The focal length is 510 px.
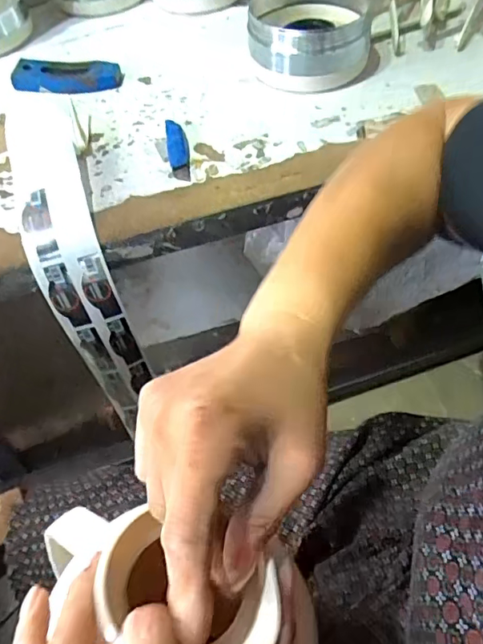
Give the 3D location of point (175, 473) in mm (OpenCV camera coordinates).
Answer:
(-25, 59, 199)

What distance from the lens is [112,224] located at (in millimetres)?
518

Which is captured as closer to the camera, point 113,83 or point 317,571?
point 317,571

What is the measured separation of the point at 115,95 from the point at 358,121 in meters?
0.317

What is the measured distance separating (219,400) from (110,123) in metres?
0.529

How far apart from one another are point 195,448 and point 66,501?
0.329 metres

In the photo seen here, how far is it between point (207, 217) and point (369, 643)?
1.308 ft

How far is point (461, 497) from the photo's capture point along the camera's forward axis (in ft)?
0.805

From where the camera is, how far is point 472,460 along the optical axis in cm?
25.1

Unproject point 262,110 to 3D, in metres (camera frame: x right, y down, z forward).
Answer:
(0.025, -0.250, 0.598)

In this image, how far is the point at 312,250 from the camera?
0.924ft

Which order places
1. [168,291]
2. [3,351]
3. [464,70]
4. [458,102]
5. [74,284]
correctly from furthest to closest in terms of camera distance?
1. [3,351]
2. [168,291]
3. [464,70]
4. [74,284]
5. [458,102]

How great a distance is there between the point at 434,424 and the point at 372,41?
515 mm

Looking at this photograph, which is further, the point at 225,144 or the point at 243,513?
the point at 225,144

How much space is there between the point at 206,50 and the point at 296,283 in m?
0.571

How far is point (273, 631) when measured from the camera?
0.208m

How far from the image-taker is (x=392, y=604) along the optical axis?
0.350 m

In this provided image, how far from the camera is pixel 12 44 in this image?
773 millimetres

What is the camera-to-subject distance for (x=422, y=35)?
69.4 centimetres

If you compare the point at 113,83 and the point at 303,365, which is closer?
the point at 303,365

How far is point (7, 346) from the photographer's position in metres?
1.228

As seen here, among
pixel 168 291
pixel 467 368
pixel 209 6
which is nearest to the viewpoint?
pixel 209 6

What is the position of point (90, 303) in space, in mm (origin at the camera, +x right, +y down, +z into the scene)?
(-163, -20, 553)
